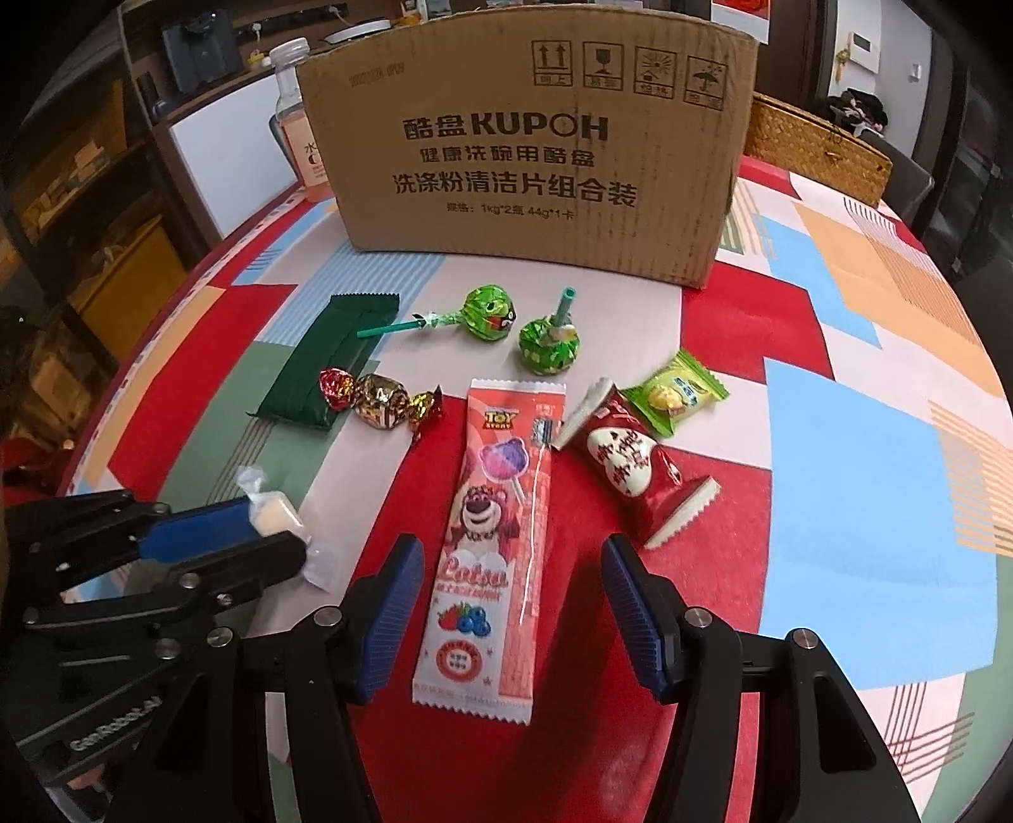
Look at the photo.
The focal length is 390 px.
If I'm looking through this camera, how far away is the long pink packet at x=476, y=658? Roughly is fine.
Answer: 110 mm.
Across, is the long pink packet at x=476, y=658 bigger than 18 mm?
Answer: Yep.
Could you estimate how far the green sachet at x=684, y=384 is from the camera? Roughly is fine.
Answer: 148 mm.
